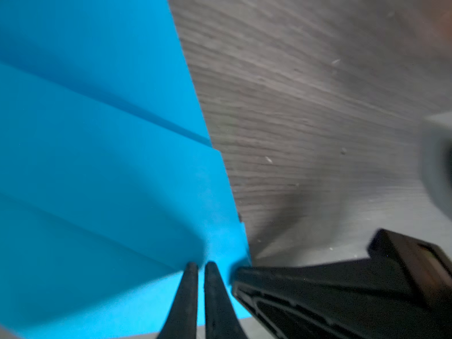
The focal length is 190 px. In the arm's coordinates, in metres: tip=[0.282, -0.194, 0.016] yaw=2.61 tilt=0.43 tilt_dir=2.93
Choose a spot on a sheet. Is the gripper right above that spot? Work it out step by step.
Sheet: pixel (67, 178)
Going straight down, the gripper lands at: (192, 264)
Error right in the image ≈ -0.046 m
Error up in the image ≈ 0.054 m
Image right, in the arm's axes = (cos(yaw), sin(yaw)) = (cos(2.61), sin(2.61)) = (-0.862, 0.507)
Image up, in the arm's axes = (-sin(yaw), cos(yaw)) = (-0.507, -0.862)
Move = error right × image right + error up × image up = -0.046 × (-0.862, 0.507) + 0.054 × (-0.507, -0.862) = (0.012, -0.070) m
Goal = tip + move = (0.282, -0.194) + (0.012, -0.070) = (0.294, -0.264) m
Distance to move = √(0.012² + (-0.070)²) = 0.071 m
Lined up (within 0.02 m)? 0.071 ≥ 0.02, so no
